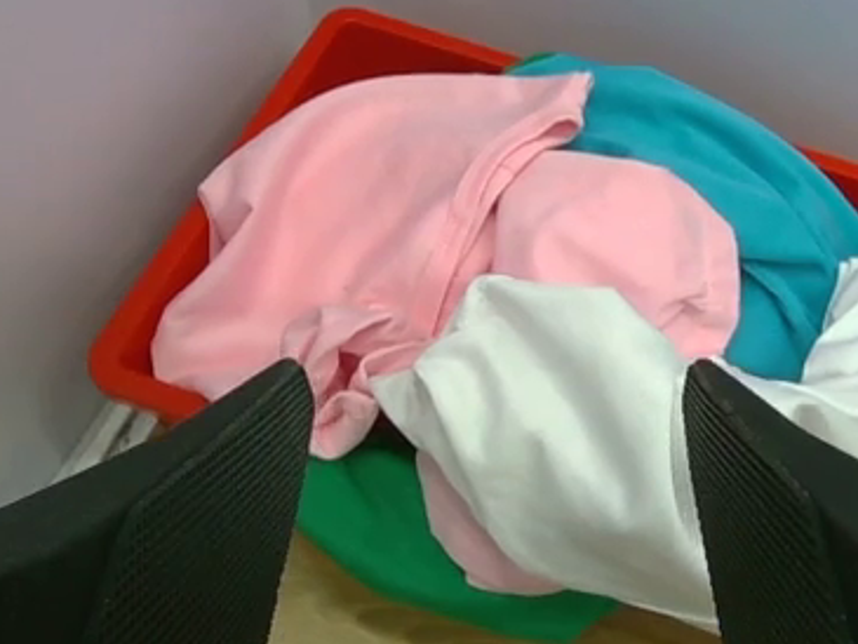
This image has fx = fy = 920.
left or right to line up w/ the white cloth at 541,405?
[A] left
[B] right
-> B
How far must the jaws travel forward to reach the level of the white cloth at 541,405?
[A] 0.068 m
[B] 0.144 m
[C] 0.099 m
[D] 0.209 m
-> C
